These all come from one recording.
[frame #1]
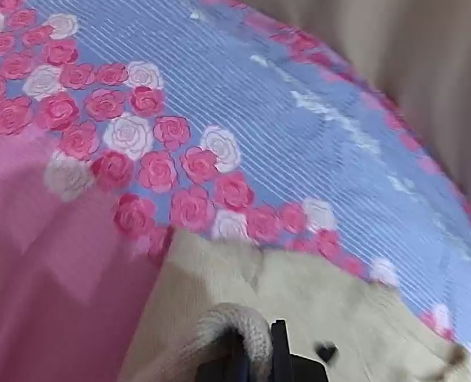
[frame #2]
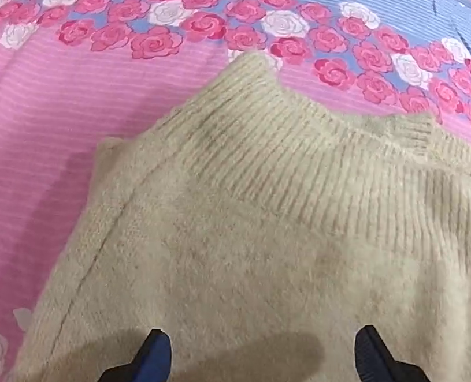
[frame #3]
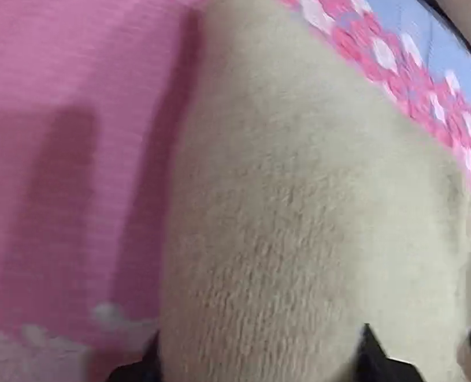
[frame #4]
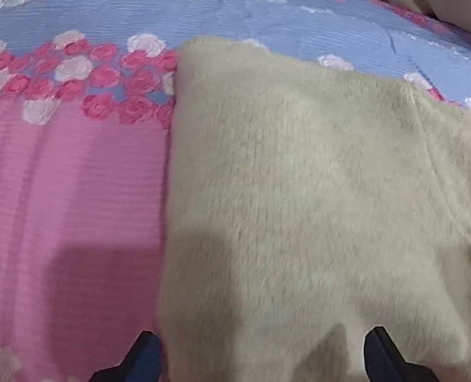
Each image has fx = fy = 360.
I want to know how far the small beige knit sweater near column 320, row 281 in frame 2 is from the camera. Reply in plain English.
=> The small beige knit sweater near column 320, row 281 in frame 2 sits 137 mm from the camera.
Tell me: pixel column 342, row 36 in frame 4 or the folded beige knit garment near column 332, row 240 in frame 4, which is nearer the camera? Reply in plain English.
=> For pixel column 342, row 36 in frame 4 versus the folded beige knit garment near column 332, row 240 in frame 4, closer to the camera is the folded beige knit garment near column 332, row 240 in frame 4.
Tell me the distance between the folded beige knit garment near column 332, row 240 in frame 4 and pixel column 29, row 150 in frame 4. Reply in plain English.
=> The estimated distance from pixel column 29, row 150 in frame 4 to the folded beige knit garment near column 332, row 240 in frame 4 is 232 mm.
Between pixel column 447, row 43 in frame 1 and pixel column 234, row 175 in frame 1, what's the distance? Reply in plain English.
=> Pixel column 447, row 43 in frame 1 and pixel column 234, row 175 in frame 1 sit about 287 mm from each other.
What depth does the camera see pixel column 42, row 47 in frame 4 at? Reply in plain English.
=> The estimated depth of pixel column 42, row 47 in frame 4 from the camera is 323 mm.
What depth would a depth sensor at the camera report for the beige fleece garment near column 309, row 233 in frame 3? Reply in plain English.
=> Along the camera's viewing axis, the beige fleece garment near column 309, row 233 in frame 3 is 104 mm out.
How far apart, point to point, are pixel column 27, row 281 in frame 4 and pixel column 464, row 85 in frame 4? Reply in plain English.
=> Measured in 3D, the distance from pixel column 27, row 281 in frame 4 to pixel column 464, row 85 in frame 4 is 519 mm.
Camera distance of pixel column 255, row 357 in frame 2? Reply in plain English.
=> In camera coordinates, pixel column 255, row 357 in frame 2 has a depth of 122 mm.
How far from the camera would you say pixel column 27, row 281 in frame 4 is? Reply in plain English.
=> Pixel column 27, row 281 in frame 4 sits 188 mm from the camera.
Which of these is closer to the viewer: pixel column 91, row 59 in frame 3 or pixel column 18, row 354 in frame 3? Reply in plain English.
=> For pixel column 91, row 59 in frame 3 versus pixel column 18, row 354 in frame 3, closer to the camera is pixel column 18, row 354 in frame 3.
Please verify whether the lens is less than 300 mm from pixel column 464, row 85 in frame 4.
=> No.
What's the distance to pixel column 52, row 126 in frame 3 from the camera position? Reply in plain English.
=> The image puts pixel column 52, row 126 in frame 3 at a depth of 131 mm.
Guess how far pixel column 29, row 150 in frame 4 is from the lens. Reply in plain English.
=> The distance from the camera to pixel column 29, row 150 in frame 4 is 244 mm.
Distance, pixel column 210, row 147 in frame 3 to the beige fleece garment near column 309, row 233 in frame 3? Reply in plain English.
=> The beige fleece garment near column 309, row 233 in frame 3 lies at a distance from pixel column 210, row 147 in frame 3 of about 43 mm.
